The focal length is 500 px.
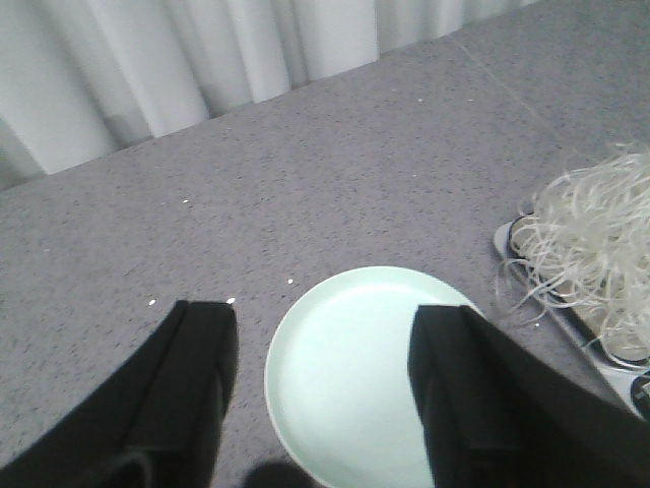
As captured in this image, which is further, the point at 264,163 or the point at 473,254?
the point at 264,163

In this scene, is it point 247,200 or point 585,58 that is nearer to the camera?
point 247,200

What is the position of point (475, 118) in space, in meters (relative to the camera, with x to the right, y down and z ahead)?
(0.169, -0.116, 0.564)

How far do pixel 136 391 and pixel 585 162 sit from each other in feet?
1.714

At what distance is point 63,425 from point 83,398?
15.74 inches

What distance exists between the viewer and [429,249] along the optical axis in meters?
0.463

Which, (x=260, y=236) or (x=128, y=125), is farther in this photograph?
(x=128, y=125)

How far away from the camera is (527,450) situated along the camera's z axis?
0.247 feet

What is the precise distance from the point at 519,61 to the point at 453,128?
14.4 cm

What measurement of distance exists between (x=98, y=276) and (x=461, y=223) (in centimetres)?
35.8

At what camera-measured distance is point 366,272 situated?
0.434m

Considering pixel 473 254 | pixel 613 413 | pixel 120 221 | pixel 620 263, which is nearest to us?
pixel 613 413

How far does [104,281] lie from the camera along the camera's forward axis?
0.488m

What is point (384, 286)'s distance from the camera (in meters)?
0.435

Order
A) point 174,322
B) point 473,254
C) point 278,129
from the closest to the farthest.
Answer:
point 174,322, point 473,254, point 278,129

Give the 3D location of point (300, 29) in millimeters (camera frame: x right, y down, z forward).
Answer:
(-32, -236, 617)

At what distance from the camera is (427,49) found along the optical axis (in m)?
0.654

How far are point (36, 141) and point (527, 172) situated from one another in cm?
53.0

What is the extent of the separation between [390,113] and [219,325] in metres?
0.518

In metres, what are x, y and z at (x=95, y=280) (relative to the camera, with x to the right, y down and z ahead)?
(-0.225, 0.057, 0.490)

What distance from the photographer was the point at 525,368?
0.272 feet

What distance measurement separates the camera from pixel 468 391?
0.279 ft

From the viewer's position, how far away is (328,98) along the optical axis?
0.617 metres
